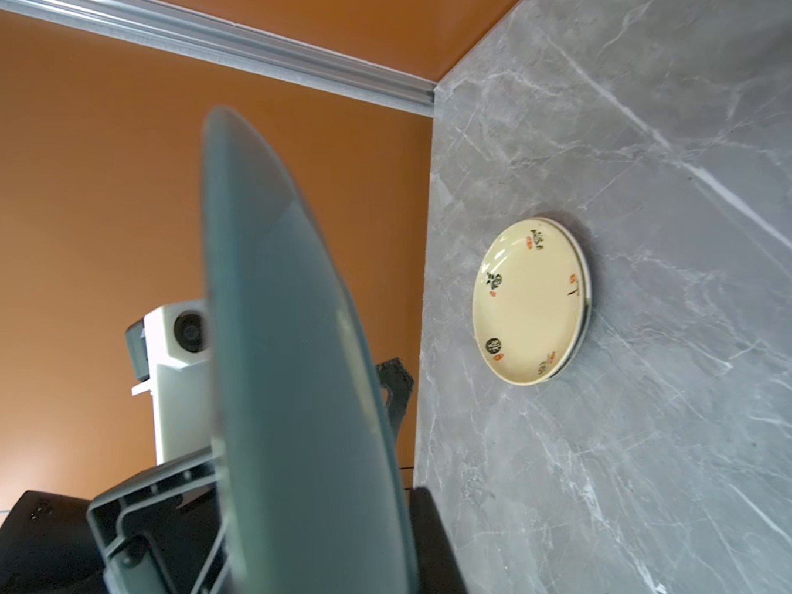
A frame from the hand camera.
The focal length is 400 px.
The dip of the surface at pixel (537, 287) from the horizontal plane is 3 deg.
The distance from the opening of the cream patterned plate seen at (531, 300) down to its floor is 0.7 inches.
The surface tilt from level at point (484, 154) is 0 deg.
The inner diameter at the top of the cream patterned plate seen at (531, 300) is 5.6 inches.
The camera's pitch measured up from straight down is 68 deg.
